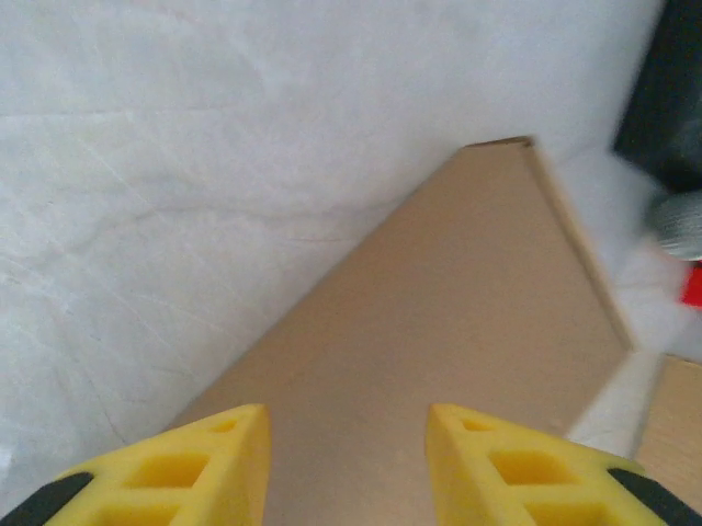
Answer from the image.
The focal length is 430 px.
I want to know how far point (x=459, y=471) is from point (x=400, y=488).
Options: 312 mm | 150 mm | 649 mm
150 mm
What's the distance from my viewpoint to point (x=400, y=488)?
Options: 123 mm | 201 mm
201 mm
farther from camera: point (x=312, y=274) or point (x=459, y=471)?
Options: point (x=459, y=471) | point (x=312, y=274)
point (x=312, y=274)
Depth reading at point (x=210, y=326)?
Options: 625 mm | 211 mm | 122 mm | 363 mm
211 mm
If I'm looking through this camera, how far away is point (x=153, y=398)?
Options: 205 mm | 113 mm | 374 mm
205 mm
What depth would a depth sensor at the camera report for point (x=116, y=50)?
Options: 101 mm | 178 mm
178 mm
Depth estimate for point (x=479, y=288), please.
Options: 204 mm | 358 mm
204 mm
